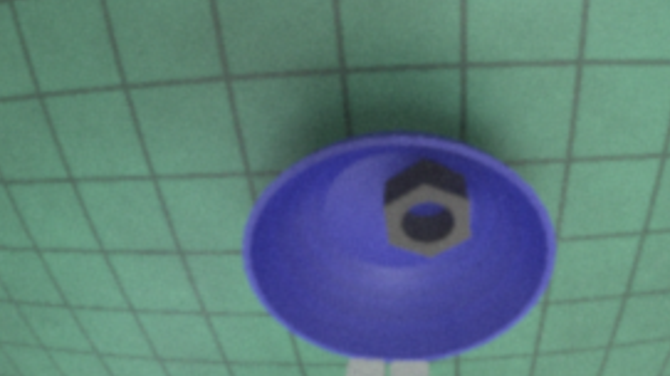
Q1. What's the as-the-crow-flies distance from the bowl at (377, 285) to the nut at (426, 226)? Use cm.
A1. 4.4

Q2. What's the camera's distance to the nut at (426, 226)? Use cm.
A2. 22.9

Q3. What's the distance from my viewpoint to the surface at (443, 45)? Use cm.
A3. 19.6

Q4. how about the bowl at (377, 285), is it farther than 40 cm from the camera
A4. no

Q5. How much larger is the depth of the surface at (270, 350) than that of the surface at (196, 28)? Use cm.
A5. 11.0

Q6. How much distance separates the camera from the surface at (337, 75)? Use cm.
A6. 20.7

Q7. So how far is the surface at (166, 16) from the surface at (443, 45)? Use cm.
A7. 10.2

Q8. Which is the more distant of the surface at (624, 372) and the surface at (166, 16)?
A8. surface at (624, 372)

